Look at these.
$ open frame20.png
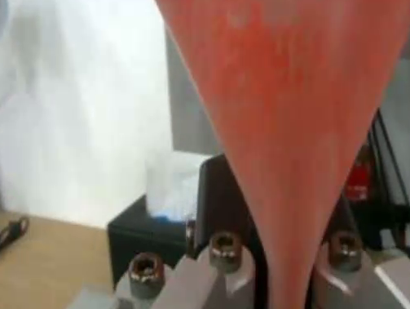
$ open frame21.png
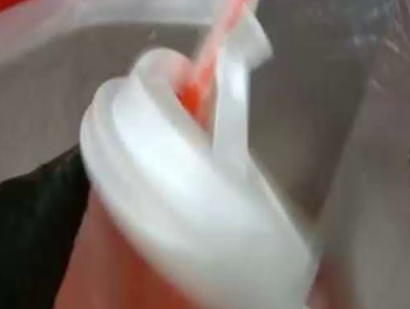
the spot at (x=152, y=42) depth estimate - 22 cm
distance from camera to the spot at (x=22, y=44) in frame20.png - 92 cm
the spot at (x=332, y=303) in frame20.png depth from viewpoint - 9 cm
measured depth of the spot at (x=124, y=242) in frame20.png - 68 cm
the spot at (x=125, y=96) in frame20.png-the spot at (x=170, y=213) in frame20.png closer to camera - the spot at (x=170, y=213) in frame20.png
